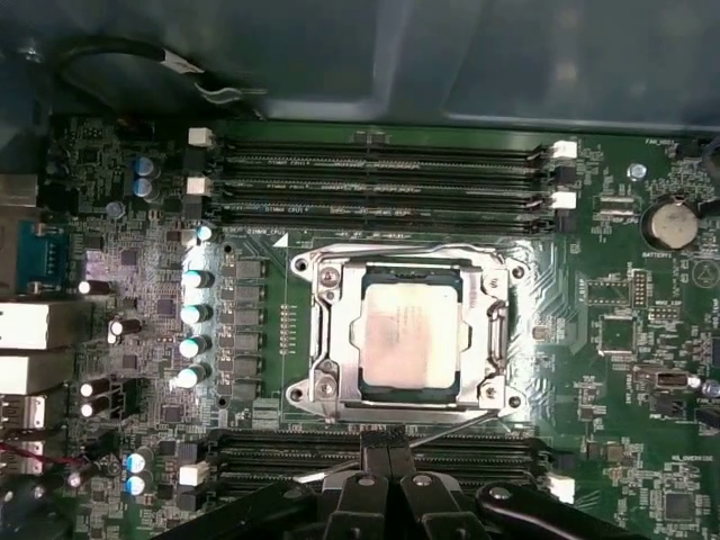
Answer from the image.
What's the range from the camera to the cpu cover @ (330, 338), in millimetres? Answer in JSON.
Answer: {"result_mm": 187}
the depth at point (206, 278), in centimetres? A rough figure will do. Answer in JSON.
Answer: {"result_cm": 19}
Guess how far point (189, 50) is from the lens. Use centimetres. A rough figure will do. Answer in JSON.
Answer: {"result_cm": 15}
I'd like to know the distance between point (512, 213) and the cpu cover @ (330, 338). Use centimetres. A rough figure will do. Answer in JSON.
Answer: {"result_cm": 9}
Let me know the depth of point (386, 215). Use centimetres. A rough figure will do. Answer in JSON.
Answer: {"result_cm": 19}
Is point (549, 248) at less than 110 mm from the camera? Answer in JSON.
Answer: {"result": false}
